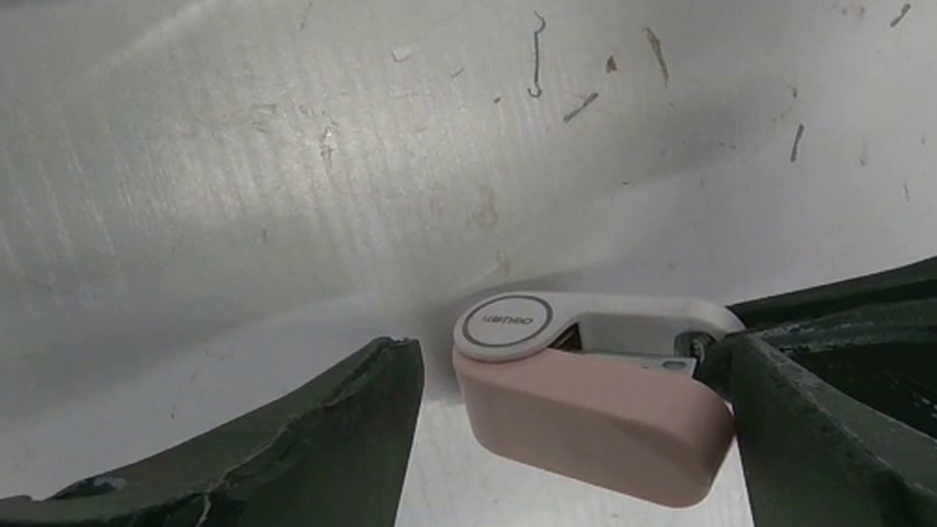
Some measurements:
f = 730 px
Query: L/R offset to the pink stapler from the tips? Use a full sentence.
Result: Measured sideways from the fingers, the position of the pink stapler is 0.002 m right.
